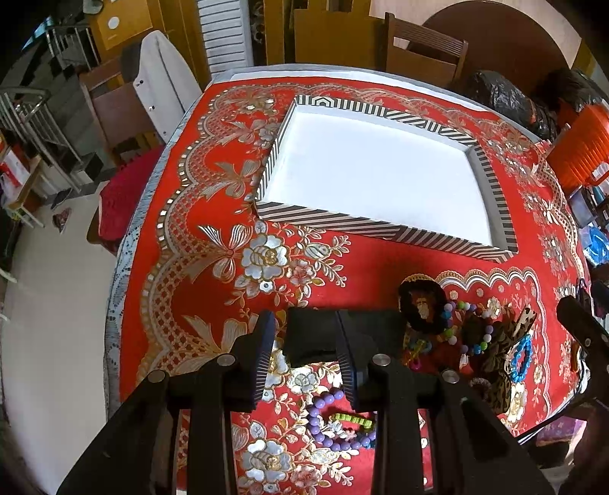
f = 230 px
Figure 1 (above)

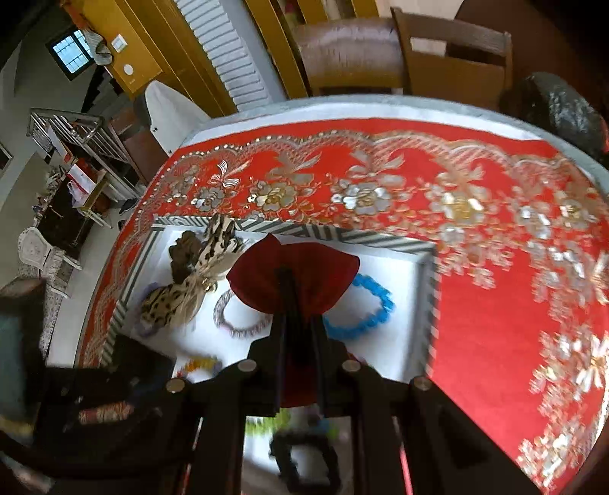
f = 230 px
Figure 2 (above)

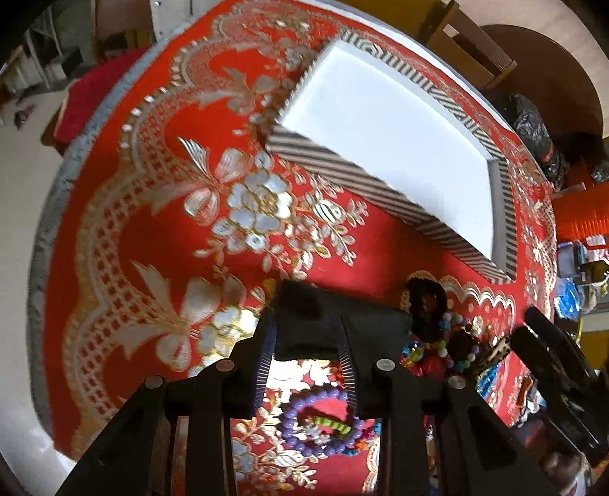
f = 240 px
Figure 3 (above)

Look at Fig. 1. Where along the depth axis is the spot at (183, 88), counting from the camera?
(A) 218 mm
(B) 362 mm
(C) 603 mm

C

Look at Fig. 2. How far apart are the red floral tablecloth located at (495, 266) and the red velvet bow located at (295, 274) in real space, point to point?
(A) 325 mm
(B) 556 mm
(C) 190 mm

C

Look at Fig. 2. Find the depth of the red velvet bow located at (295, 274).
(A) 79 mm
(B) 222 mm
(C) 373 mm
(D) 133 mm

D

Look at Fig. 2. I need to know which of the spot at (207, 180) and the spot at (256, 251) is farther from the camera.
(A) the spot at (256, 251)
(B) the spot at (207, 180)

B

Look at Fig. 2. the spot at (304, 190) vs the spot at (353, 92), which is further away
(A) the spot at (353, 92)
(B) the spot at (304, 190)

A

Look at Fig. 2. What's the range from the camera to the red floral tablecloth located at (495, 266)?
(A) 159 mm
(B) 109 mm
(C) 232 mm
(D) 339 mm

A

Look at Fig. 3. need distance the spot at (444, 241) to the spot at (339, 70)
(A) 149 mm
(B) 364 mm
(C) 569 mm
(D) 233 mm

D

